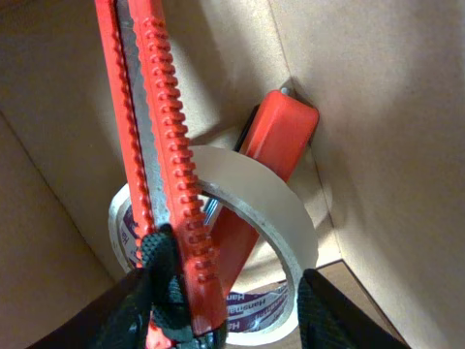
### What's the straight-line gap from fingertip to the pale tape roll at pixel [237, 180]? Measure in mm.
32mm

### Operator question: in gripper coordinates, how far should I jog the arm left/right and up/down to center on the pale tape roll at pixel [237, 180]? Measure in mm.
5mm right, 26mm up

